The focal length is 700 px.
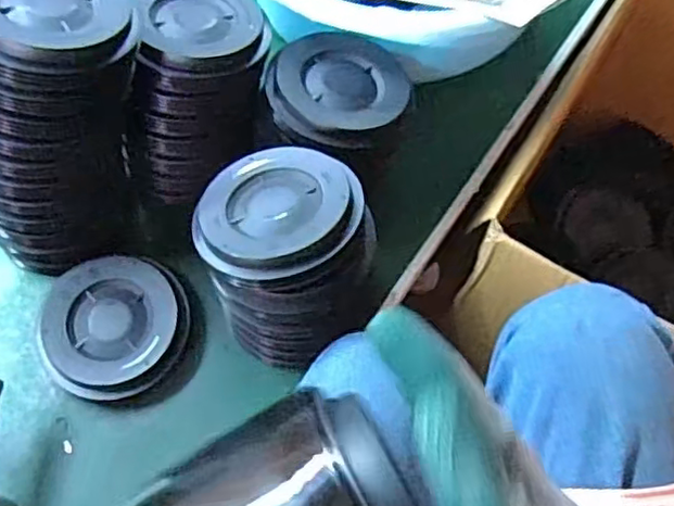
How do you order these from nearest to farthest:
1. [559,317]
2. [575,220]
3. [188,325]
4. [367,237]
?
[559,317] < [367,237] < [188,325] < [575,220]

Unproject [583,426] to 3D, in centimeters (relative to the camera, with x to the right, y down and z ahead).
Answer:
(14.4, 10.2, 42.3)

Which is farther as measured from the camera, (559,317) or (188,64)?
(188,64)

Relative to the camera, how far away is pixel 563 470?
17.01 inches

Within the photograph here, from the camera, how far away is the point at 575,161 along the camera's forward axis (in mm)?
901

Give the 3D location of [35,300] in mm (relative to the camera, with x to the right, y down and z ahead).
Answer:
(-259, 41, 578)

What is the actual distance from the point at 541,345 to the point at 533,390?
0.03 m

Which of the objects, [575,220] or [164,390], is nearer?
[164,390]

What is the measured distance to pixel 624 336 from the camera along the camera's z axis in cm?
44.5

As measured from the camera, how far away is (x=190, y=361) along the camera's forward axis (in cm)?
56.4

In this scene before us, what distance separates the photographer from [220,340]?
578 millimetres

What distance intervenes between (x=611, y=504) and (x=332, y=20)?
16.72 inches

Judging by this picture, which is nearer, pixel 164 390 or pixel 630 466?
pixel 630 466

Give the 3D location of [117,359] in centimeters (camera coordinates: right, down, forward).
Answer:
(-17.3, 8.4, 53.7)

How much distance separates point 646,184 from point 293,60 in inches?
21.54

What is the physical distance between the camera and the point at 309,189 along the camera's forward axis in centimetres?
49.5

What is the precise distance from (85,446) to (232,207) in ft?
0.73

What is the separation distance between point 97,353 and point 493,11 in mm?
415

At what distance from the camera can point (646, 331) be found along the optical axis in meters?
0.45

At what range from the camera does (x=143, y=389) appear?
0.54 metres

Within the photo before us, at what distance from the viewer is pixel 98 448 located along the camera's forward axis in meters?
0.53

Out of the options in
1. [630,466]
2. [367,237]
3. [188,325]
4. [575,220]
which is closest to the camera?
[630,466]
